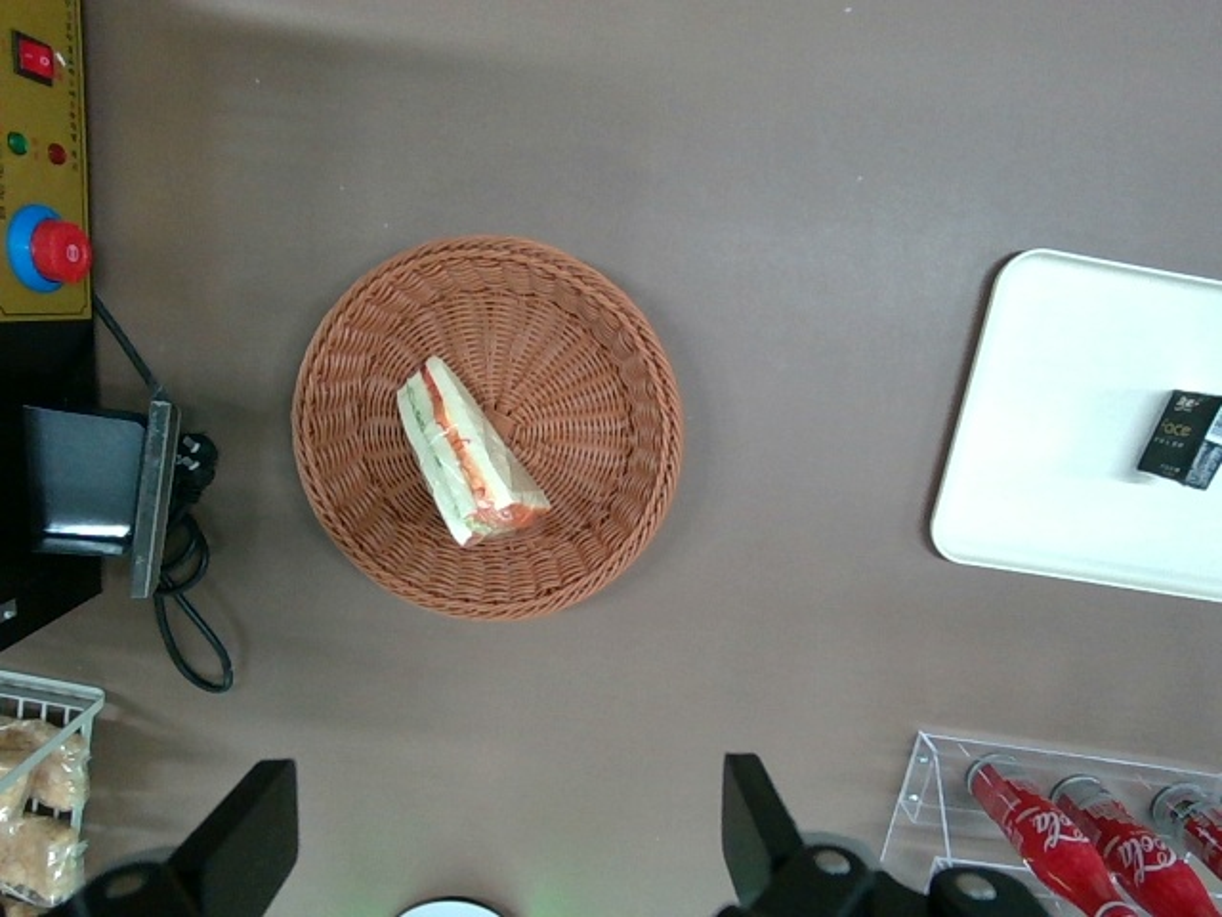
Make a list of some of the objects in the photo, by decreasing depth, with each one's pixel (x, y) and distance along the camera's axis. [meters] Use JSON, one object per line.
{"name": "clear plastic bin", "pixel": [936, 824], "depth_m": 0.698}
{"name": "white plastic basket", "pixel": [71, 707], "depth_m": 0.634}
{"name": "packaged bread", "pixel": [62, 780], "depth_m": 0.621}
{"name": "white tray", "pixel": [1075, 367], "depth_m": 0.614}
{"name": "round wicker basket", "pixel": [573, 375], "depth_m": 0.598}
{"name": "red soda bottle", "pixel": [1148, 870], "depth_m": 0.575}
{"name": "red soda bottle", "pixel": [1053, 849], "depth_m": 0.574}
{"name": "wrapped sandwich", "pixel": [478, 488], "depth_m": 0.514}

